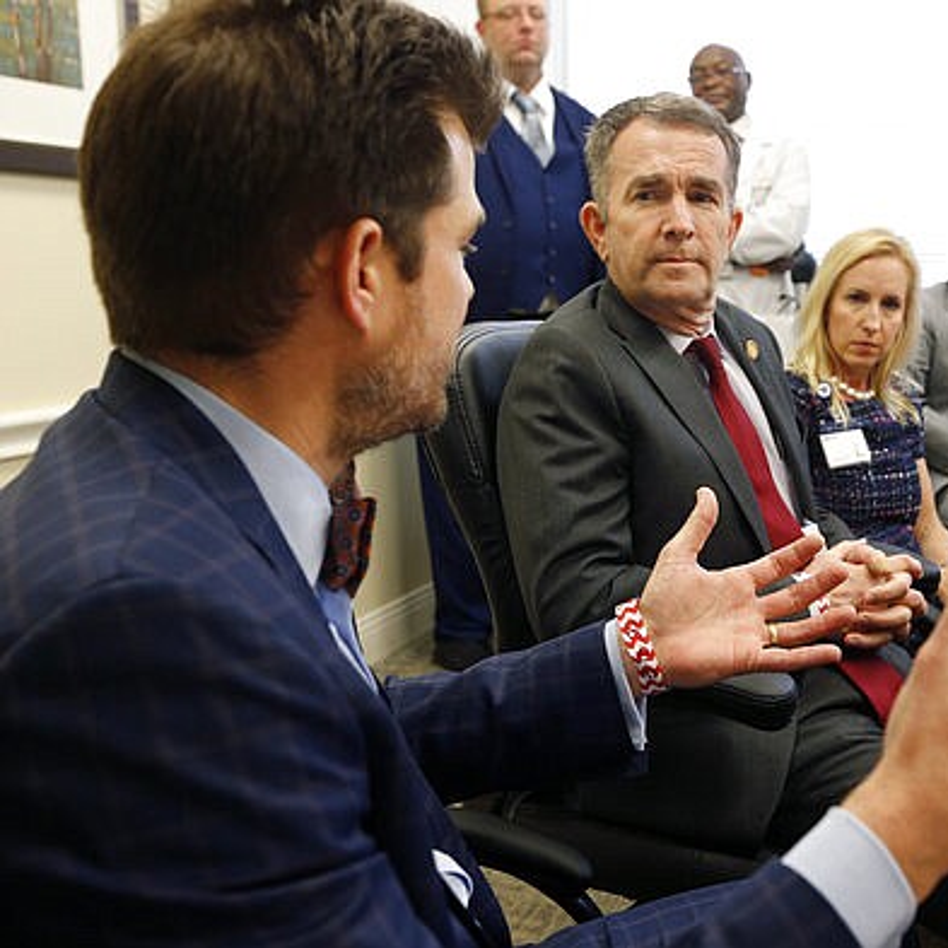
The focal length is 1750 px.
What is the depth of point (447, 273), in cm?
137.4
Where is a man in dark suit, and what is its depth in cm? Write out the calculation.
Pixel: (671, 435)
Endpoints: (599, 124), (780, 847)
Span in pixels = √((780 - 599)² + (847 - 124)²) = 745 px
True span ≈ 84.0 cm
Distance = focal length × true span / span in pixels = 1750 × 84.0 / 745 = 197.3 cm
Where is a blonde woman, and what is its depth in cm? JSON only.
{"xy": [886, 423], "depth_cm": 251.6}
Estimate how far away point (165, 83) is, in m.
1.24
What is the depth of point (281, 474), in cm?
129.2
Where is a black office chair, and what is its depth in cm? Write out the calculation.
Pixel: (683, 727)
Endpoints: (457, 350), (717, 881)
Span in pixels = √((717 - 457)² + (881 - 350)²) = 591 px
True span ≈ 59.8 cm
Distance = focal length × true span / span in pixels = 1750 × 59.8 / 591 = 177.1 cm
